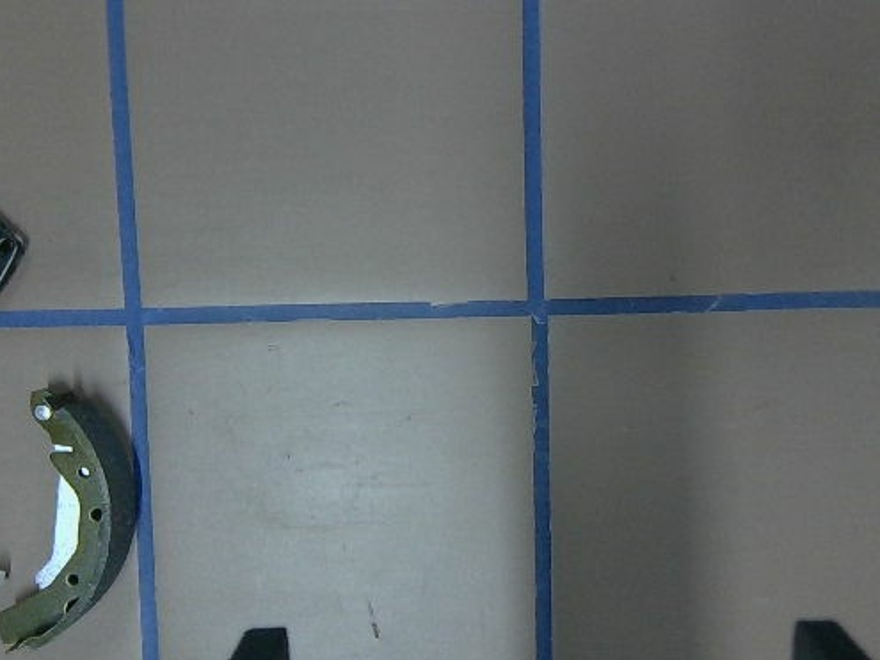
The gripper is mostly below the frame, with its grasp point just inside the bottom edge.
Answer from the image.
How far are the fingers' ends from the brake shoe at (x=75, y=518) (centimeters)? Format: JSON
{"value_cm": 40.9}

